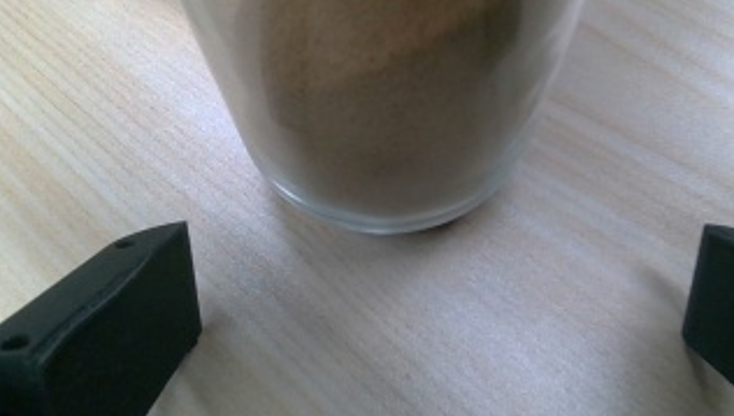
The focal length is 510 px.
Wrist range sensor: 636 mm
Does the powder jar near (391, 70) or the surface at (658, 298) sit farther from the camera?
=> The surface at (658, 298)
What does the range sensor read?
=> The wrist range sensor reads 636 mm.
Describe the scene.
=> A clear, rounded container with something brown inside stands on a pale surface with wood grain. Only its lower part is in view, at the top of the photo. Two black gripper fingers reach in from the lower left and right edges.
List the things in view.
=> Clear container with brown contents, wooden surface, two black gripper fingers
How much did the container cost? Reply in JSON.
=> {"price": null, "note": "can't tell from the photo"}
